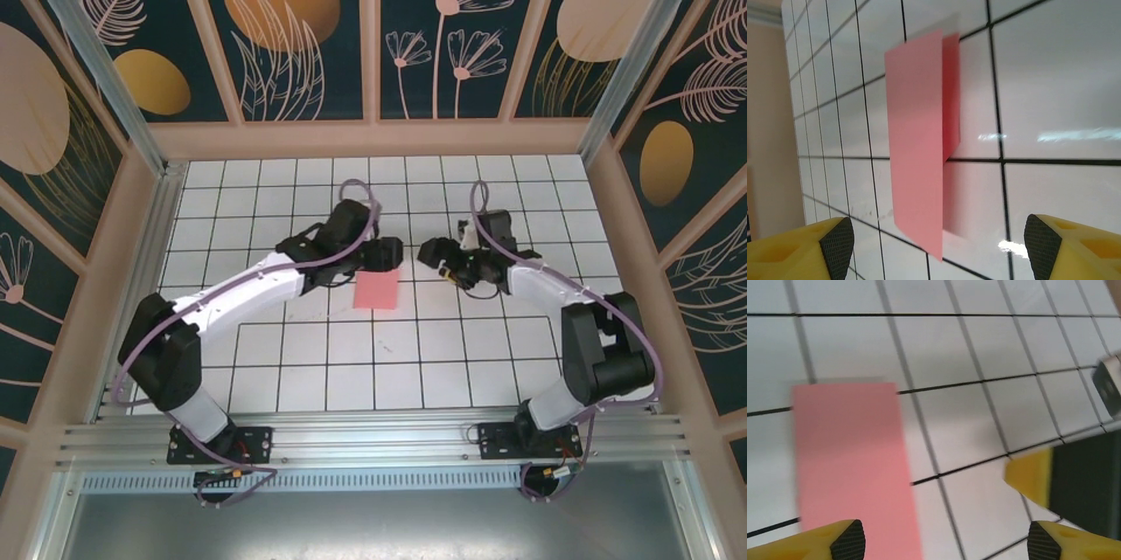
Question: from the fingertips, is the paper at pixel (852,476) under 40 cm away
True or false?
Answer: true

